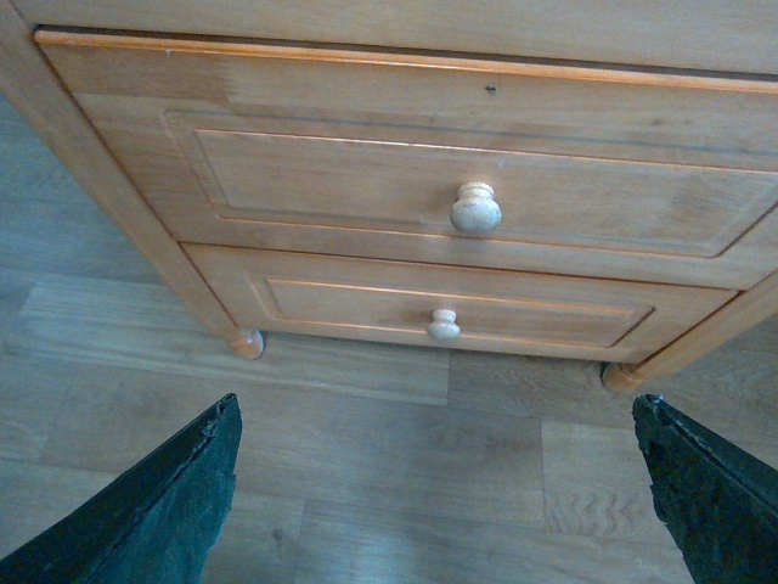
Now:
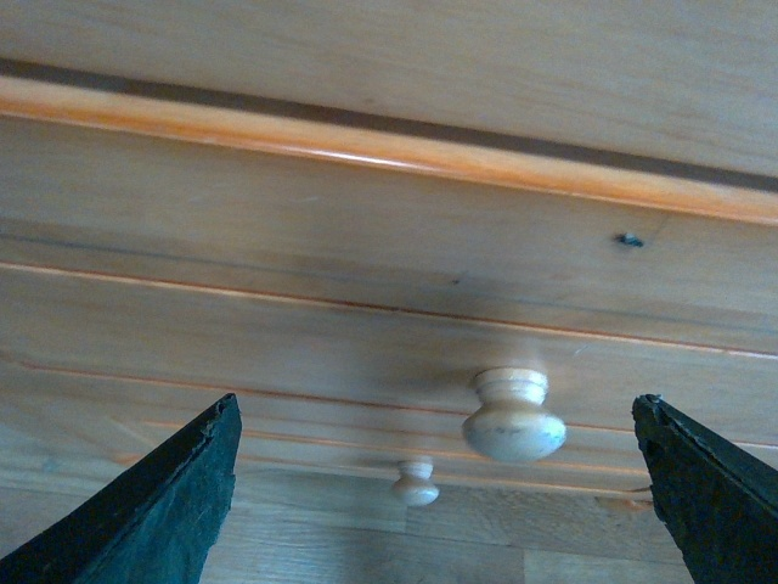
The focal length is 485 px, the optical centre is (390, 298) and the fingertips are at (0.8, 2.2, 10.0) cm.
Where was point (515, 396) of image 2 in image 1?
[473, 193]
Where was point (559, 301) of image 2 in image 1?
[478, 127]
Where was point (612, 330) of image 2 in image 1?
[510, 147]
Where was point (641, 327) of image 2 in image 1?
[523, 144]
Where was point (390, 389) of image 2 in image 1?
[414, 211]
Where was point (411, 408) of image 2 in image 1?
[430, 232]
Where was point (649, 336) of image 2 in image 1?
[530, 150]
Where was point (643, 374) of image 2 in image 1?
[538, 180]
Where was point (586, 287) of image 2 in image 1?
[486, 117]
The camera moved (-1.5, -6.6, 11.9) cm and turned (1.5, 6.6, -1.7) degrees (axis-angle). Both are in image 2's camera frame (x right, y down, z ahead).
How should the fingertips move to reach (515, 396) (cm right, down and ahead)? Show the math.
Same point in image 1: (473, 193)
Lens distortion: small
Without the rotation = (473, 193) rotated by (-1.5, -6.6, 1.7) degrees = (419, 209)
Disparity in y = 209 − 396 = -187 px
Pixels from centre = 209 − 298 = -89 px
Depth = (focal length × move down − pixels from centre × move ahead) ÷ disparity = (485 × (-6.6) − (-89) × 11.9) ÷ (-187) = (-3201 − (-1059.1)) ÷ (-187) = -2141.9 ÷ (-187) = 11.5 cm
Right of the camera = (x − centre x) × depth ÷ focal length = (515 − 390) × 11.5 ÷ 485 = 3.0 cm
Down from the camera = (y − centre y) × depth ÷ focal length = (396 − 298) × 11.5 ÷ 485 = 2.3 cm
From the fingertips = (right, down, depth) − fingertips = (3.0, 2.3, 11.5) − (0.8, 2.2, 10.0) = (2.2, 0.1, 1.5) cm
Between the fingers? maybe
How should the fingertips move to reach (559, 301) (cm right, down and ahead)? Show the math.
Same point in image 1: (478, 127)
Lens distortion: small
Without the rotation = (478, 127) rotated by (-1.5, -6.6, 1.7) degrees = (425, 145)
Disparity in y = 145 − 301 = -156 px
Pixels from centre = 145 − 298 = -153 px
Depth = (focal length × move down − pixels from centre × move ahead) ÷ disparity = (485 × (-6.6) − (-153) × 11.9) ÷ (-156) = (-3201 − (-1820.7)) ÷ (-156) = -1380.3 ÷ (-156) = 8.8 cm
Right of the camera = (x − centre x) × depth ÷ focal length = (559 − 390) × 8.8 ÷ 485 = 3.1 cm
Down from the camera = (y − centre y) × depth ÷ focal length = (301 − 298) × 8.8 ÷ 485 = 0.1 cm
From the fingertips = (right, down, depth) − fingertips = (3.1, 0.1, 8.8) − (0.8, 2.2, 10.0) = (2.3, -2.1, -1.2) cm
Between the fingers? no
